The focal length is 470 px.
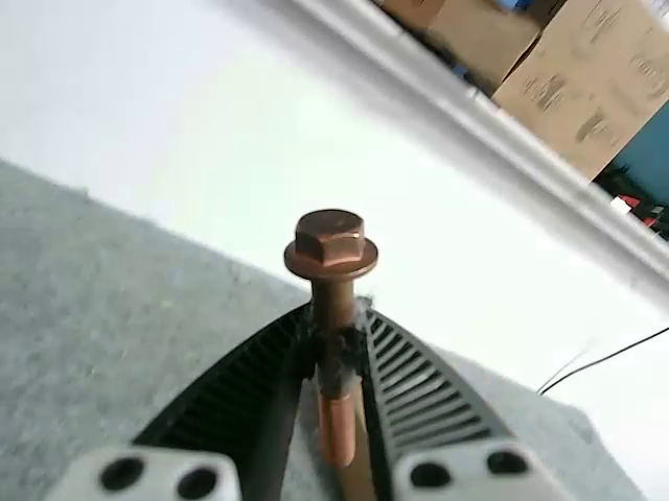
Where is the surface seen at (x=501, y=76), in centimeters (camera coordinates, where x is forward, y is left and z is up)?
(40.0, -14.0, 14.8)

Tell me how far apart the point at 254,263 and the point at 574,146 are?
0.38 m

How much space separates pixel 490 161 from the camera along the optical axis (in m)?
0.50

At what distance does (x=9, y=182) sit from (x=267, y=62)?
244mm

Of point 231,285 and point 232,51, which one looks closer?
point 232,51

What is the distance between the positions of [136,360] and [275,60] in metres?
0.27

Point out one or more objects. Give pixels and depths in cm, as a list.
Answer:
- copper bolt (332,273): 11.0 cm

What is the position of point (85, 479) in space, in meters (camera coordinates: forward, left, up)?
(0.071, 0.037, -0.034)

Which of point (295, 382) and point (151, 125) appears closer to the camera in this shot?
point (295, 382)

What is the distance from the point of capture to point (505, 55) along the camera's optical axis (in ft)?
1.28

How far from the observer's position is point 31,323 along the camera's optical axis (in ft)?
0.96

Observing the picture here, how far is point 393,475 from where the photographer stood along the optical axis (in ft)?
0.24

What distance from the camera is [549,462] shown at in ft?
1.71

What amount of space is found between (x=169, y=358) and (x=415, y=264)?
308 mm

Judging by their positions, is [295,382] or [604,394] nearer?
[295,382]

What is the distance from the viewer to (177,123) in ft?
1.38

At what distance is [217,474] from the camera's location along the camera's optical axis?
0.07 metres

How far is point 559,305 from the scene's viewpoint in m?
0.63
